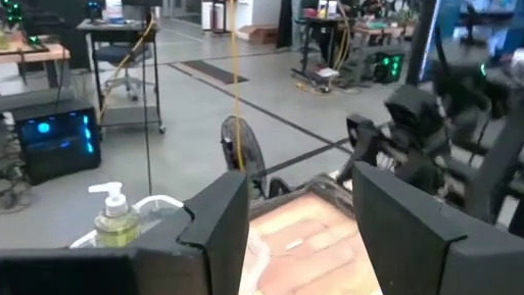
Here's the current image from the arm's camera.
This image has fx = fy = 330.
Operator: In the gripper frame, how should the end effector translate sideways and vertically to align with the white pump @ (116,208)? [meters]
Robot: 0.217 to the left, then 0.219 down
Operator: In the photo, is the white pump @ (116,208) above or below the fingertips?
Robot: below
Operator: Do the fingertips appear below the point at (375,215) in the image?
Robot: no
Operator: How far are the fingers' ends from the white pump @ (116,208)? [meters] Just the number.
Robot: 0.421
